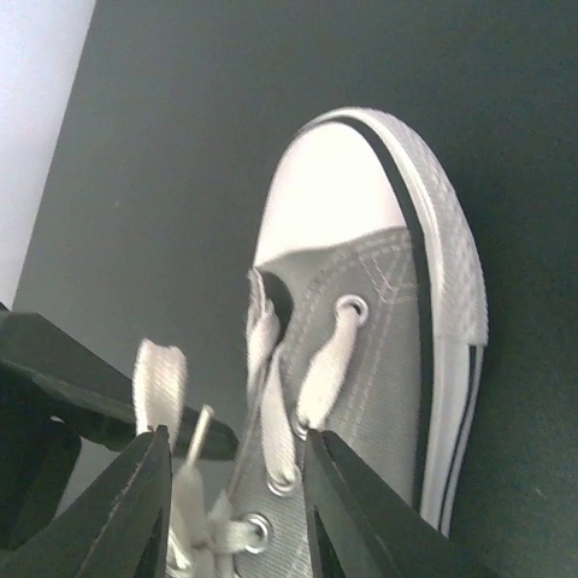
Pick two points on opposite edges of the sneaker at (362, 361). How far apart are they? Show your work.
Physical span ≈ 6.8 cm
Edges: (247, 337), (477, 386)
Apparent span = √((477 - 247)² + (386 - 337)²) = 235 px
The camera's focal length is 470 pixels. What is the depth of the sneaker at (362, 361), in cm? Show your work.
Depth = focal length · physical span / apparent span = 470 · 6.8 / 235 = 13.6 cm
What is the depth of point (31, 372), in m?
0.14
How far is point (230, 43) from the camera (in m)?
0.31
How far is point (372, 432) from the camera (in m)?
0.12
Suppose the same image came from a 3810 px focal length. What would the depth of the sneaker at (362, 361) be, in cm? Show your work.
Depth = focal length · physical span / apparent span = 3810 · 6.8 / 235 = 110.2 cm
